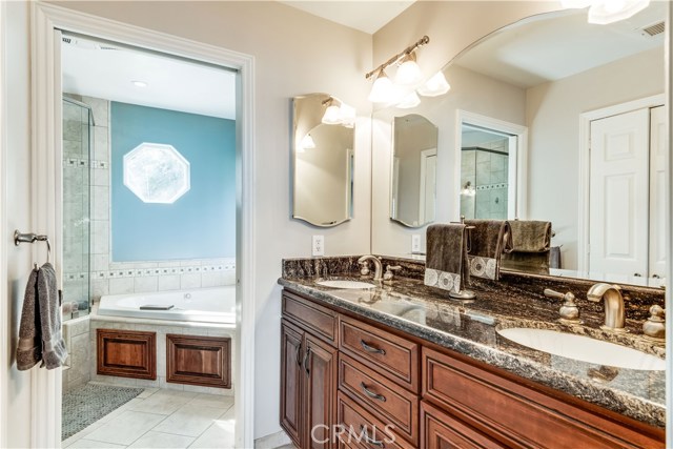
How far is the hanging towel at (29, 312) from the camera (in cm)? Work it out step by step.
Edges: (31, 270), (31, 368)
Real size ≈ 36.5 cm
Size in the image = 368 - 270 = 98 px
Focal length ≈ 340 px
Depth = focal length × real size / size in the image = 340 × 36.5 / 98 = 126.6 cm
